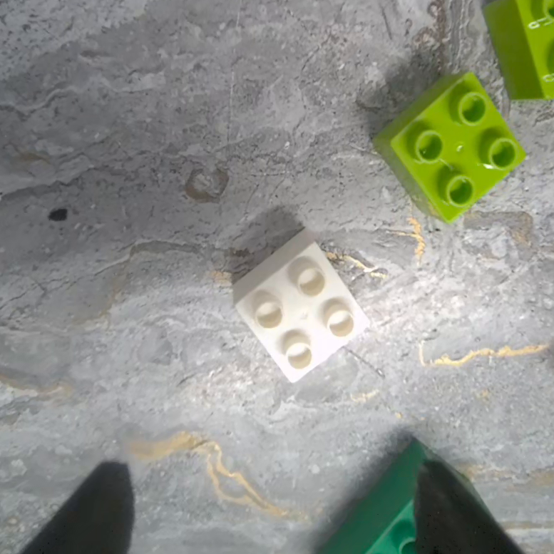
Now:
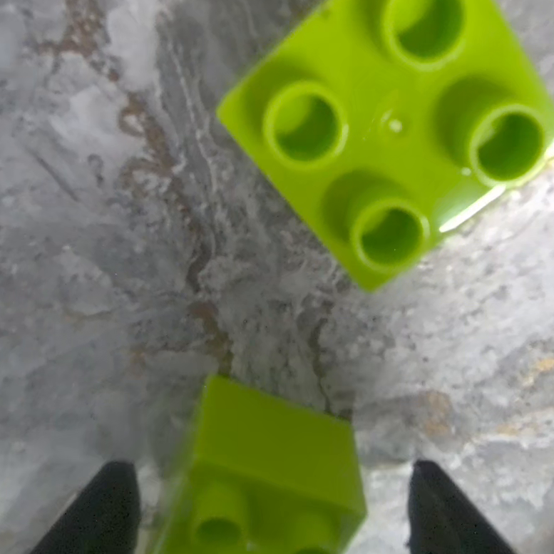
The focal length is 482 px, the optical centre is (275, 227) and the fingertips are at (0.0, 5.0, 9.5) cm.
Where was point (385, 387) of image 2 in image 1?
[502, 203]
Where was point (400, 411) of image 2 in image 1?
[506, 221]
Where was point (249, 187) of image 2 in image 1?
[473, 62]
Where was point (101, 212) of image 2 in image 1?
[400, 50]
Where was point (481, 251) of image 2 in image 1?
out of view
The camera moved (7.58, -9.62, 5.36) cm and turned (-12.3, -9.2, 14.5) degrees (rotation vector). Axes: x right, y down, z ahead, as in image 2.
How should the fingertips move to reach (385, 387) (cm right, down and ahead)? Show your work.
Same point in image 1: (502, 203)
Lens distortion: small
Without the rotation = (502, 203) rotated by (12.3, 9.2, -14.5) degrees = (590, 13)
Disparity in y = 13 - 387 = -374 px
Pixels from centre = 13 - 227 = -214 px
Depth = (focal length × move down - pixels from centre × move ahead) / disparity = (482 × (-9.62) - (-214) × 5.36) / (-374) = (-4636.84 - (-1147.04)) / (-374) = -3489.8 / (-374) = 9.3 cm
Right of the camera ≈ 2.1 cm
Down from the camera ≈ 2.9 cm
Offset = (right, down, depth) - fingertips = (2.1, 2.9, 9.3) - (0.0, 5.0, 9.5) = (2.1, -2.1, -0.2) cm
Between the fingers? no
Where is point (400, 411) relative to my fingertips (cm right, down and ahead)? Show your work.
Same point in image 1: (506, 221)
Lens distortion: small
Without the rotation = (506, 221) rotated by (12.3, 9.2, -14.5) degrees = (597, 33)
Disparity in y = 33 - 411 = -378 px
Pixels from centre = 33 - 227 = -194 px
Depth = (focal length × move down - pixels from centre × move ahead) / disparity = (482 × (-9.62) - (-194) × 5.36) / (-378) = (-4636.84 - (-1039.84)) / (-378) = -3597 / (-378) = 9.5 cm
Right of the camera ≈ 2.5 cm
Down from the camera ≈ 3.4 cm
Offset = (right, down, depth) - fingertips = (2.5, 3.4, 9.5) - (0.0, 5.0, 9.5) = (2.5, -1.6, 0.0) cm
Between the fingers? maybe
